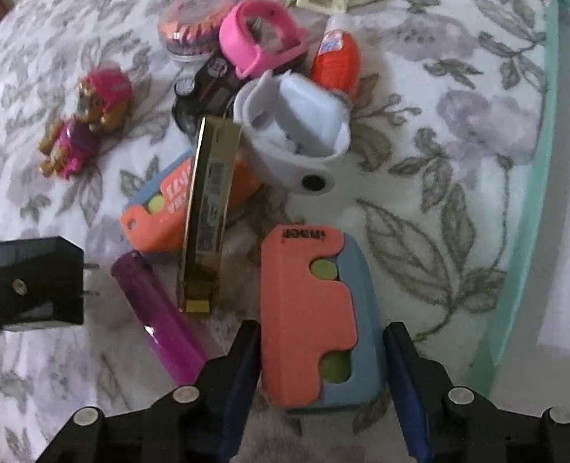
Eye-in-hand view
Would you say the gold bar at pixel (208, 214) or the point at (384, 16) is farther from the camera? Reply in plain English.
The point at (384, 16) is deeper.
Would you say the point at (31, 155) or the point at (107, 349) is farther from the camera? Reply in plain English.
The point at (31, 155) is deeper.
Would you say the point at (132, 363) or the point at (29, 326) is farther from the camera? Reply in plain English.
The point at (132, 363) is deeper.
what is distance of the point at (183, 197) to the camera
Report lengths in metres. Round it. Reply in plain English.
About 0.15 metres from the camera.
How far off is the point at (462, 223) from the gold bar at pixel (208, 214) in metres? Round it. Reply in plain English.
Just about 0.11 metres.
